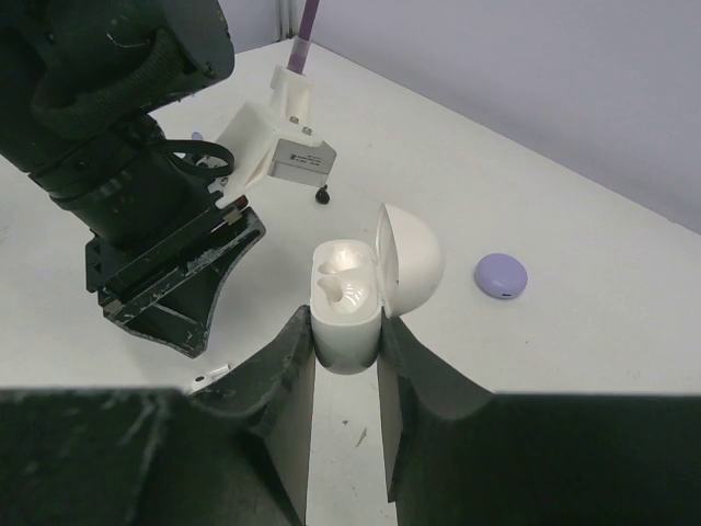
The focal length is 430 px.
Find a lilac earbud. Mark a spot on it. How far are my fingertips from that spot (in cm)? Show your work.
Where the fingertips would meet: pixel (348, 316), depth ~ 14.9 cm
Lilac earbud: pixel (500, 273), depth ~ 40.7 cm
Ahead = object depth - fingertip depth = 40.7 - 14.9 = 25.8 cm
Right of the fingertips ~ 14.3 cm
Down from the fingertips ~ -1.0 cm
Straight-line distance = sqrt(ahead**2 + right**2 + down**2) = sqrt(25.8**2 + 14.3**2 + (-1.0)**2) = 29.5 cm
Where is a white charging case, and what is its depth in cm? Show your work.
Pixel: (356, 279)
Edges: (314, 340), (418, 220)
Size in the image = sqrt((418 - 314)**2 + (340 - 220)**2) = 159 px
True size ~ 4.6 cm
Distance from the camera = focal length * true size / size in the image = 430 * 4.6 / 159 = 12.4 cm
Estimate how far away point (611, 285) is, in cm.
43.4
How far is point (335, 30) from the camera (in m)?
0.780
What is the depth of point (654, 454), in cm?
3.1
